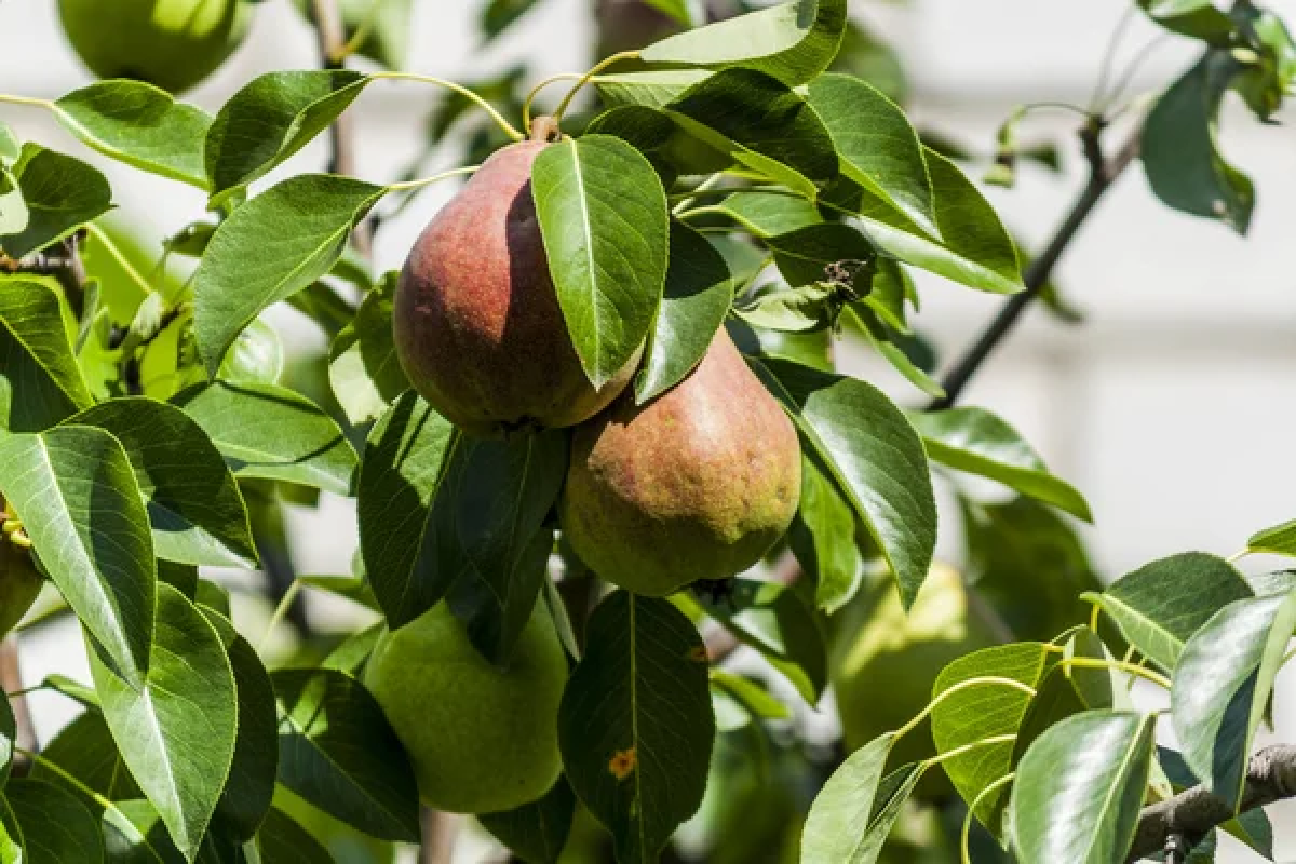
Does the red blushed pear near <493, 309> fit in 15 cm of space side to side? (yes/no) yes
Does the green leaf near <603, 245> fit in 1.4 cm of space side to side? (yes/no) no
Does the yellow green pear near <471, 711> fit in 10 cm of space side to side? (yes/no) yes
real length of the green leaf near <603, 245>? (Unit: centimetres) 6.2
